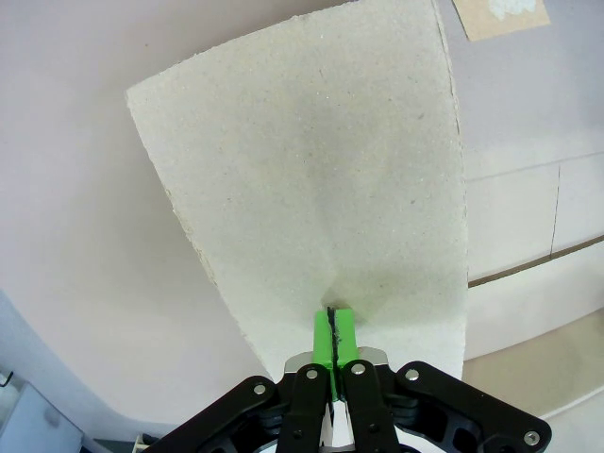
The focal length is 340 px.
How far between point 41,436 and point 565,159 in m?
4.013

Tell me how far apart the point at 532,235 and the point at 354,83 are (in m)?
0.232

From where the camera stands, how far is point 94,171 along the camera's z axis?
224 millimetres

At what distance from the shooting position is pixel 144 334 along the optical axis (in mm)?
322

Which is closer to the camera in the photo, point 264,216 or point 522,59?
point 264,216

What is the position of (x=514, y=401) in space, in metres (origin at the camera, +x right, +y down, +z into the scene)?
(0.216, 0.171, 0.265)

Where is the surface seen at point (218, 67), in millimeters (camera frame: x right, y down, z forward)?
(-26, -51, 97)

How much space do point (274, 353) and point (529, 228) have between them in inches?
8.70

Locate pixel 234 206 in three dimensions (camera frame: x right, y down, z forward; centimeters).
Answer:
(-2.4, -0.9, 12.6)

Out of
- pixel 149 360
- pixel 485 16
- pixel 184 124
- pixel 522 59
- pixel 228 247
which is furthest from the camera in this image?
pixel 149 360

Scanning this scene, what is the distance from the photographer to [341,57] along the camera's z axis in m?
0.092

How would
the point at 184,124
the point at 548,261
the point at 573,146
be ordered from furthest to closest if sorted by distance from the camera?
1. the point at 548,261
2. the point at 573,146
3. the point at 184,124

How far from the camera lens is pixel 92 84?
0.618 feet

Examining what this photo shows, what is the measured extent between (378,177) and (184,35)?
0.495 ft

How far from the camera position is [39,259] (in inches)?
10.86

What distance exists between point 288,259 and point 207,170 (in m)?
0.047

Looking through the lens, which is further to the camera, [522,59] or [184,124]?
[522,59]

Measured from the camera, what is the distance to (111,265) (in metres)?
0.272

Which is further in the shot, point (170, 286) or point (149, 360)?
point (149, 360)

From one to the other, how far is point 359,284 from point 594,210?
0.254 metres

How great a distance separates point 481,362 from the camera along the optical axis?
316mm

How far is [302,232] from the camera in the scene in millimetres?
129

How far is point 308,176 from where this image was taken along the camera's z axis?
4.56 inches
